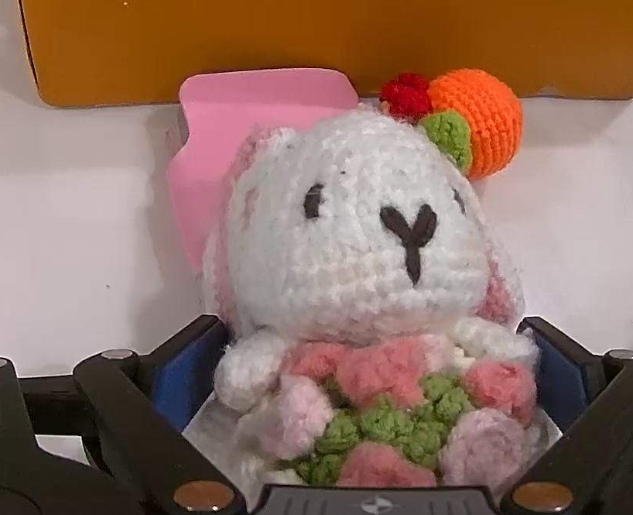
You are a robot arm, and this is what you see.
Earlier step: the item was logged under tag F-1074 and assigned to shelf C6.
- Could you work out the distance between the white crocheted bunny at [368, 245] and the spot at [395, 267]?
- 0.6 cm
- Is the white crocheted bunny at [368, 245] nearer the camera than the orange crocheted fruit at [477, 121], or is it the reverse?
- the white crocheted bunny
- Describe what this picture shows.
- A white crocheted bunny with pink and green yarn decorations sits between the black jaws of a gripper, with a pink flat shape, an orange crocheted ball and a brownish-orange object behind it on a white surface.
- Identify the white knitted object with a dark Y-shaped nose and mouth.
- It is a crocheted bunny toy.
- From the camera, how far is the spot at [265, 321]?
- 11.8 cm
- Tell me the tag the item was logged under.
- The item was logged under tag F-1074.
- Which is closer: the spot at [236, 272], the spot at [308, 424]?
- the spot at [308, 424]
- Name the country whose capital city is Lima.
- Lima is the capital of Peru.
